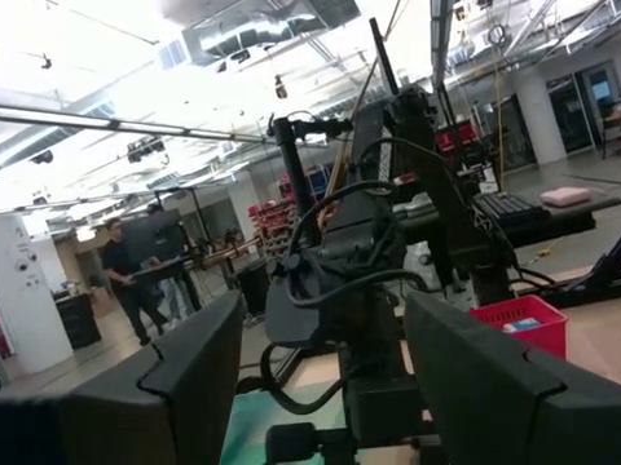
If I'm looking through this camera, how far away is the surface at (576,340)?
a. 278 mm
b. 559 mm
b
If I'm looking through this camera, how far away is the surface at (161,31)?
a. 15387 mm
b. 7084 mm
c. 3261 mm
c
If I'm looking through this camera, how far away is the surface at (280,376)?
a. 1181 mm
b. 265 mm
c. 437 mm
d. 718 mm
d
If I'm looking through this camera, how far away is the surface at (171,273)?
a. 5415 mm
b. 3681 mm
b
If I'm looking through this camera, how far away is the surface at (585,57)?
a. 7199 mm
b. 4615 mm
b
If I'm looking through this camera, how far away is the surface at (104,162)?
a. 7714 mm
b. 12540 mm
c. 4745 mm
c
